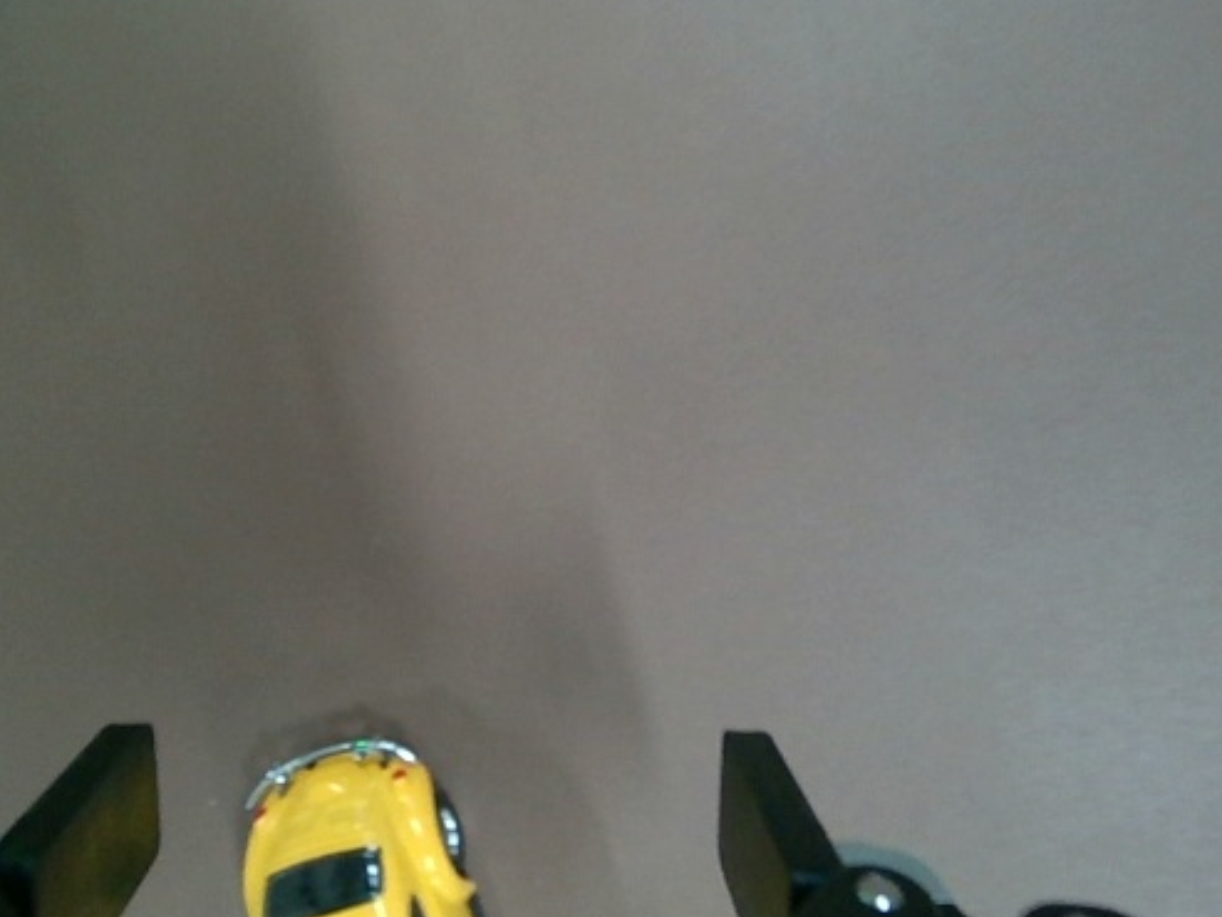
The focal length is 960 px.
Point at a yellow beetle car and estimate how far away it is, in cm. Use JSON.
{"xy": [360, 893], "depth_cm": 18.9}
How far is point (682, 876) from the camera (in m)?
0.210
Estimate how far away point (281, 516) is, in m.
0.235
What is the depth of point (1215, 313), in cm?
20.3
